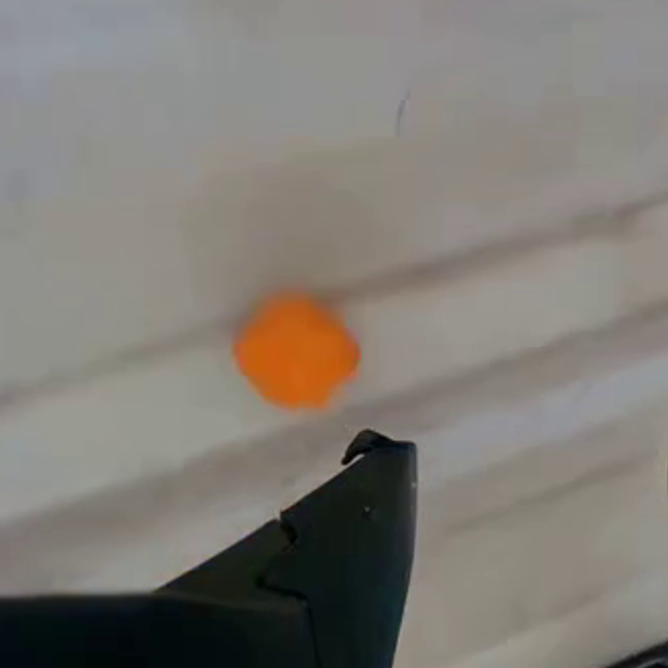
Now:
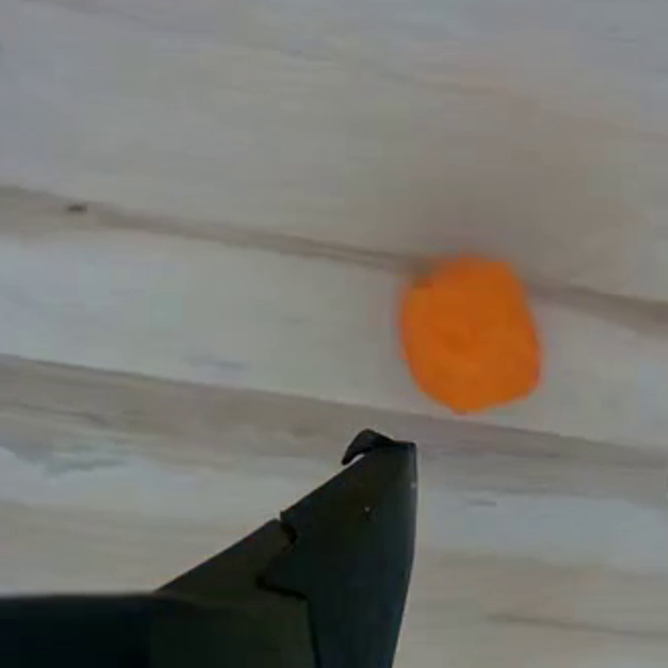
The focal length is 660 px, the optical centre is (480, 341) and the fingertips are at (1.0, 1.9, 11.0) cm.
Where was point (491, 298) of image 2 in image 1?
[302, 321]
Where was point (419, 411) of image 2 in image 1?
[295, 419]
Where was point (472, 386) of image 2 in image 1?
[310, 385]
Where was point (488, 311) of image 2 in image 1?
[303, 330]
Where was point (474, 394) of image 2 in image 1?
[314, 390]
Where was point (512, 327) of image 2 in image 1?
[324, 332]
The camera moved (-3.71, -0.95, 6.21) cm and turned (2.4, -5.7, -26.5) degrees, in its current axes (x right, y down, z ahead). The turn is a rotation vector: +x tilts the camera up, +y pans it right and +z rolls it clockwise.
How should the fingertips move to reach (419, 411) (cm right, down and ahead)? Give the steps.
In image 1: (295, 419)
Lens distortion: small
With the camera's turn undone = (295, 419) rotated by (-2.4, 5.7, 26.5) degrees = (340, 370)
Parallax in x = 340 - 419 = -79 px
Pixels from centre = 340 - 480 = -140 px
Depth = (focal length × move right - pixels from centre × move ahead) / parallax = (660 × (-3.71) - (-140) × 6.21) / (-79) = (-2448.6 - (-869.4)) / (-79) = -1579.2 / (-79) = 20.0 cm
Right of the camera = (x - centre x) × depth / focal length = (419 - 480) × 20.0 / 660 = -1.8 cm
Down from the camera = (y - centre y) × depth / focal length = (411 - 341) × 20.0 / 660 = 2.1 cm
From the fingertips = (right, down, depth) - fingertips = (-1.8, 2.1, 20.0) - (1.0, 1.9, 11.0) = (-2.8, 0.2, 9.0) cm
Is that point where the fingertips would close? no
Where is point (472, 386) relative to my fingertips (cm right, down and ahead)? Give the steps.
In image 1: (310, 385)
Lens distortion: small
With the camera's turn undone = (310, 385) rotated by (-2.4, 5.7, 26.5) degrees = (368, 346)
Parallax in x = 368 - 472 = -104 px
Pixels from centre = 368 - 480 = -112 px
Depth = (focal length × move right - pixels from centre × move ahead) / parallax = (660 × (-3.71) - (-112) × 6.21) / (-104) = (-2448.6 - (-695.52)) / (-104) = -1753.08 / (-104) = 16.9 cm
Right of the camera = (x - centre x) × depth / focal length = (472 - 480) × 16.9 / 660 = -0.2 cm
Down from the camera = (y - centre y) × depth / focal length = (386 - 341) × 16.9 / 660 = 1.2 cm
From the fingertips = (right, down, depth) - fingertips = (-0.2, 1.2, 16.9) - (1.0, 1.9, 11.0) = (-1.2, -0.7, 5.9) cm
Is that point where the fingertips would close? no
